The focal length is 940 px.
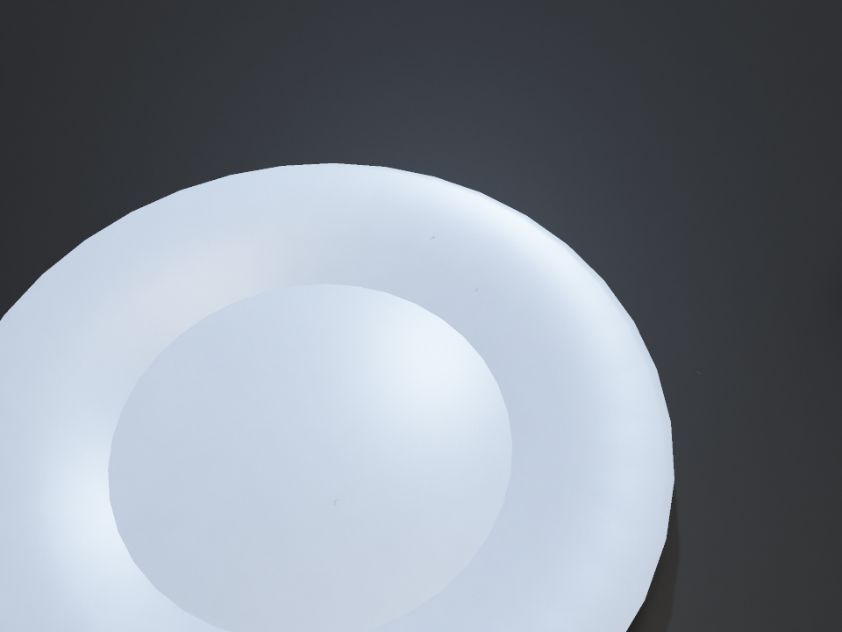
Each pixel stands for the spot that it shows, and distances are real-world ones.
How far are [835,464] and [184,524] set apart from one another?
0.702 ft

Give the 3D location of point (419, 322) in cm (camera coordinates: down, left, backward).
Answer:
(0.2, 0.0, -34.5)

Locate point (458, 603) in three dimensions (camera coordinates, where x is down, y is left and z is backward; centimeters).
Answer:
(8.5, -1.1, -28.0)

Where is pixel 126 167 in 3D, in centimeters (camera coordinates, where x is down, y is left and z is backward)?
(-6.3, 12.5, -40.0)

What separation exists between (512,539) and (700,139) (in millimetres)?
209

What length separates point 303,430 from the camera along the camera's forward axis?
0.318m

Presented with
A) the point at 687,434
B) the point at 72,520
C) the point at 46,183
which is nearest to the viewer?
the point at 72,520

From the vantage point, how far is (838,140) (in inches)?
16.05

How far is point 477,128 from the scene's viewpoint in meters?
0.413

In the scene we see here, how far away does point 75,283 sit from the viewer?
34.1 cm

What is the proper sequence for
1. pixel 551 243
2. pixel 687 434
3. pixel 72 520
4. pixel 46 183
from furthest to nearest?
pixel 46 183 → pixel 551 243 → pixel 687 434 → pixel 72 520

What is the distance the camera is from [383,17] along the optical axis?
0.462 meters

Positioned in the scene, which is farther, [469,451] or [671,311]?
[671,311]

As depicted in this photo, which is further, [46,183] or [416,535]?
[46,183]

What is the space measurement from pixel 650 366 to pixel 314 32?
24.4 cm

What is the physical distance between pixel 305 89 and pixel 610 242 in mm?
158

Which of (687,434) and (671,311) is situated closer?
(687,434)

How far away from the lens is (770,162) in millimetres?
399

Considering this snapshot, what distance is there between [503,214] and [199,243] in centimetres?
11.6

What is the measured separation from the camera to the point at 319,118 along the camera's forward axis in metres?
0.417

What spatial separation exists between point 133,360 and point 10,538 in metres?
0.074

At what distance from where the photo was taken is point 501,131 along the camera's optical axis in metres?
0.412

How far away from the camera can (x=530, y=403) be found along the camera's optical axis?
321 mm
